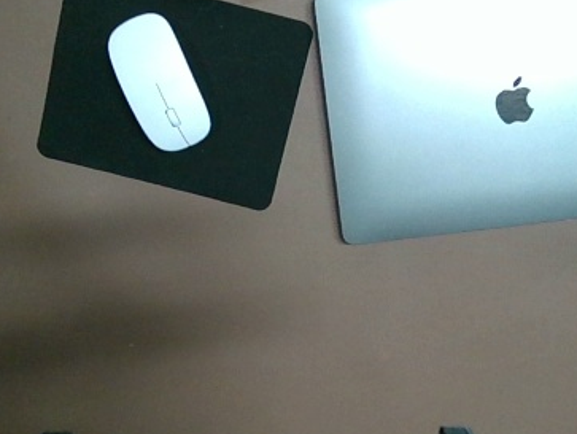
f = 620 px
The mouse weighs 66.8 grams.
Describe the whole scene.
A closed silver laptop with a dark apple logo sits at the upper right of a plain brown surface. To its left is a black pad with a white computer mouse resting on it. The lower part of the surface is mostly empty, with soft shadows on the left and small dark tips at the bottom edge.
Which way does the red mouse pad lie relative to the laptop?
The mouse pad is black, not red, and it lies to the left of the laptop.
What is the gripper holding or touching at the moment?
The gripper doesn't appear to be holding or touching anything.
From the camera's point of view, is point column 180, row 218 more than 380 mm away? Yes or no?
Yes
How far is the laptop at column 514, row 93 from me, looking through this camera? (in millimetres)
499
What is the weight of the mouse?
66.8 grams
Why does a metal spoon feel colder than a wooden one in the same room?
Metal conducts heat away from your hand faster than wood does.
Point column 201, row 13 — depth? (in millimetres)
501
